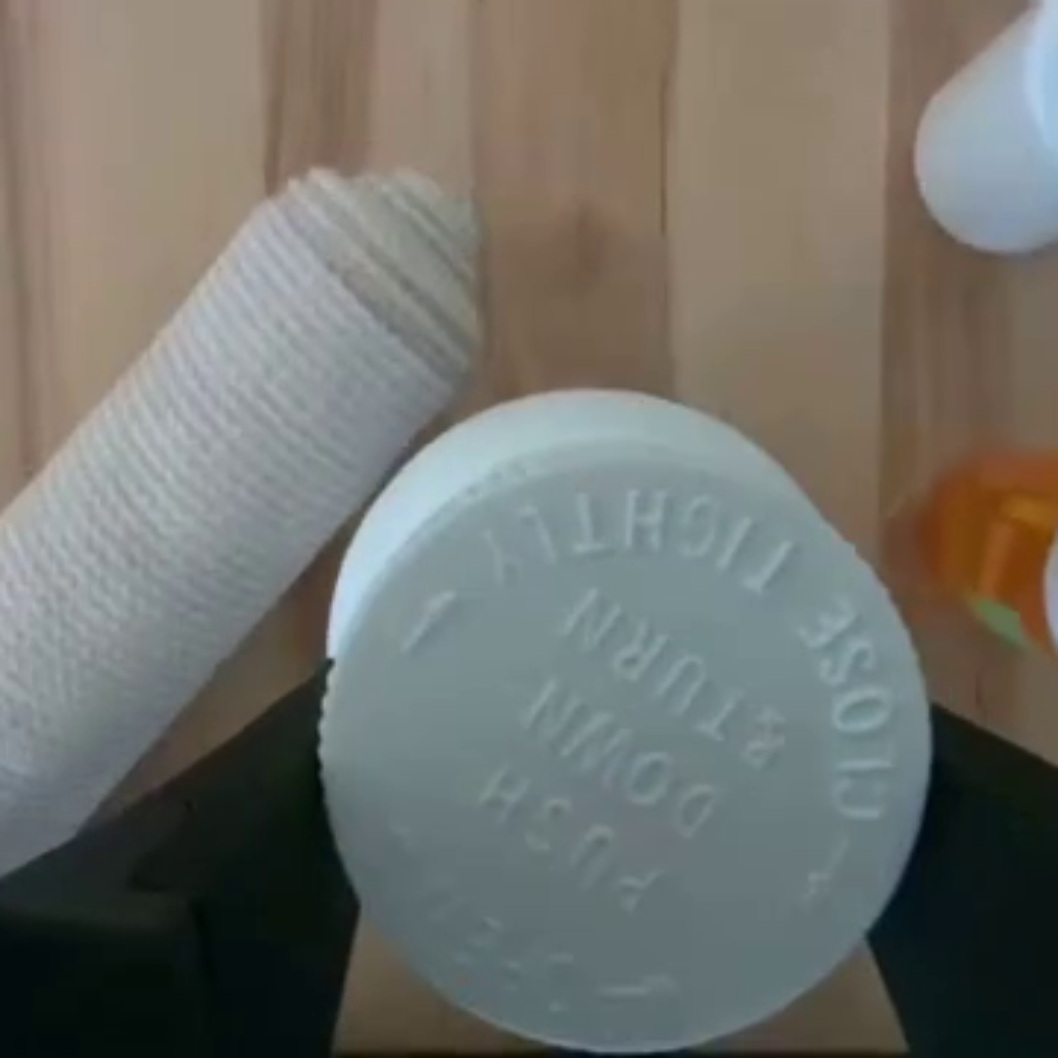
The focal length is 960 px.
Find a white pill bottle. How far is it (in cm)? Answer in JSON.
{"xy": [624, 721], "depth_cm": 7.6}
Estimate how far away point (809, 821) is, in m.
0.078
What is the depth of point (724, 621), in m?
0.075
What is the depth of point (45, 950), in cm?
4.3
